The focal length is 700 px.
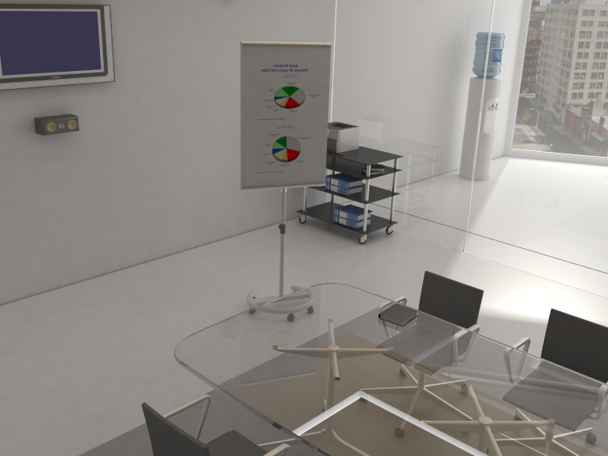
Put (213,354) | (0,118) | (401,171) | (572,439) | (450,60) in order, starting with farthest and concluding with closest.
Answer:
(401,171) > (450,60) > (0,118) > (213,354) > (572,439)

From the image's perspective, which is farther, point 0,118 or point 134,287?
point 134,287

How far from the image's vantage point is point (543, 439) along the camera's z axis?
9.55ft

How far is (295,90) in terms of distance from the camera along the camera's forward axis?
5076mm

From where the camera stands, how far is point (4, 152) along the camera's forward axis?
17.5ft

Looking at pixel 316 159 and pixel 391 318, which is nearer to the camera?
pixel 391 318

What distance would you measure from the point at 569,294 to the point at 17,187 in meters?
4.67

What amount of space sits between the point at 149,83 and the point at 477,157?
3088mm

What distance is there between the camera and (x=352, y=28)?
7359mm

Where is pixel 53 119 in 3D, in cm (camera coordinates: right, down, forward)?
(-189, -82, 541)

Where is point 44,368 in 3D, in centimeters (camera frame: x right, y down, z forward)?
(-172, 93, 473)

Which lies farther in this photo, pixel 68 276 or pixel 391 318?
pixel 68 276

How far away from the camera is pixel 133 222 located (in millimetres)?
6305

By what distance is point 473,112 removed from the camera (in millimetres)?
6565

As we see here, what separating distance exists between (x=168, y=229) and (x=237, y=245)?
73 centimetres

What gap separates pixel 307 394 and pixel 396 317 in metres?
0.89

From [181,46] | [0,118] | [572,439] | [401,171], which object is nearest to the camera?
[572,439]

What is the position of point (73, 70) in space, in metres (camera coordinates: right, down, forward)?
(-1.76, -1.21, 5.49)

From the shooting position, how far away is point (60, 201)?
5.75 m

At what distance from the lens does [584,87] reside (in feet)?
19.0

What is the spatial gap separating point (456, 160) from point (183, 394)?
3683 mm

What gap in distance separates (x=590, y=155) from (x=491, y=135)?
96 centimetres

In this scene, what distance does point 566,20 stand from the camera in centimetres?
577
